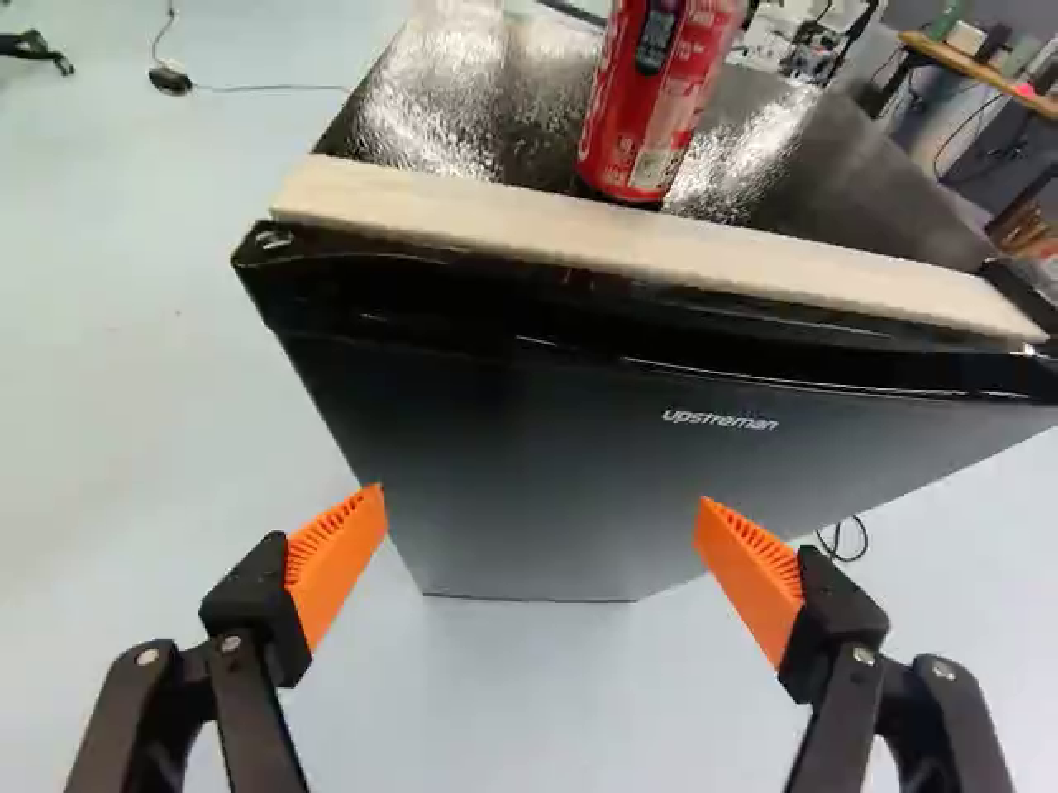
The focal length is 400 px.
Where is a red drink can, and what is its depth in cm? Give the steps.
Pixel: (660, 99)
Endpoints: (595, 79), (702, 106)
Size in pixels = √((702 − 595)² + (106 − 79)²) = 110 px
Physical size ≈ 5.4 cm
Depth = focal length × physical size / size in pixels = 400 × 5.4 / 110 = 19.6 cm
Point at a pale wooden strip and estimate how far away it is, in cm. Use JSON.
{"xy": [645, 240], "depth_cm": 21.1}
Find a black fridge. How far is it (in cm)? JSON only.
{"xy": [546, 430], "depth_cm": 25.5}
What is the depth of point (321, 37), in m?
2.235
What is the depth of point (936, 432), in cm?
25.3
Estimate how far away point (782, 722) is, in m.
0.826
